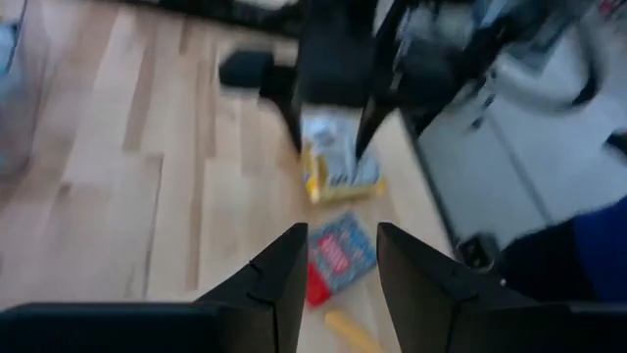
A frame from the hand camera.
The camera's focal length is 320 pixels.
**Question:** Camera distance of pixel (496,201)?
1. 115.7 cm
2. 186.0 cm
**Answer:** 2. 186.0 cm

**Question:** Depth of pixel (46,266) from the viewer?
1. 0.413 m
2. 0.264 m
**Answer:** 2. 0.264 m

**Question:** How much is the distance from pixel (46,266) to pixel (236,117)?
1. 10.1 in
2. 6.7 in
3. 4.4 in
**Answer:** 1. 10.1 in

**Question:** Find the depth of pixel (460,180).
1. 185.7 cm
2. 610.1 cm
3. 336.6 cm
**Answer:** 1. 185.7 cm

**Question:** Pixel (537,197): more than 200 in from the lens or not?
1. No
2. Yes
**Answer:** 1. No

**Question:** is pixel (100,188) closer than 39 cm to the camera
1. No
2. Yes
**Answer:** 2. Yes

